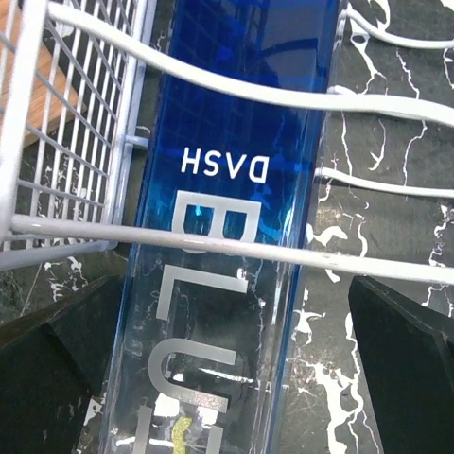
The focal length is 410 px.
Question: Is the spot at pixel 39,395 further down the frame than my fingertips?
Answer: Yes

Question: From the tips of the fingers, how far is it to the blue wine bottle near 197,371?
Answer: About 3.3cm

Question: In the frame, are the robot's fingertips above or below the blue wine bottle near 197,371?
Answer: Above

